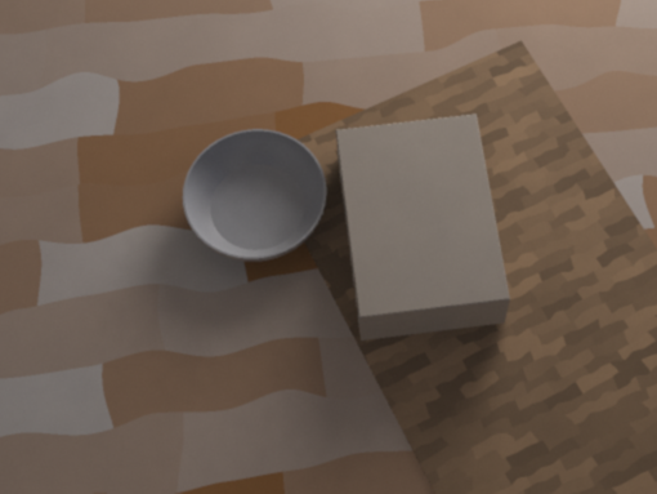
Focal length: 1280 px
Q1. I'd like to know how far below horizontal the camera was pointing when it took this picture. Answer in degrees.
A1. 67°

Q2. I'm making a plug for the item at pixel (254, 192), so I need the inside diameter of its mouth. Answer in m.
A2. 0.113 metres

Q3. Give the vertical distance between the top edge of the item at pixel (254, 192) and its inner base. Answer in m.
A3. 0.027 metres

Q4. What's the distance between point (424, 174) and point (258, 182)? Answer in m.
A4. 0.146 metres

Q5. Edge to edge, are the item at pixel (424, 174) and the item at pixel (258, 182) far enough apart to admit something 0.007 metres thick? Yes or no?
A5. yes

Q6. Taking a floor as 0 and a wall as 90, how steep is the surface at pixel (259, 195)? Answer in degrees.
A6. 0°

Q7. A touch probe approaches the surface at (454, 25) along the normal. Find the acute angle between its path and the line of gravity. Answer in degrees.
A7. 0°

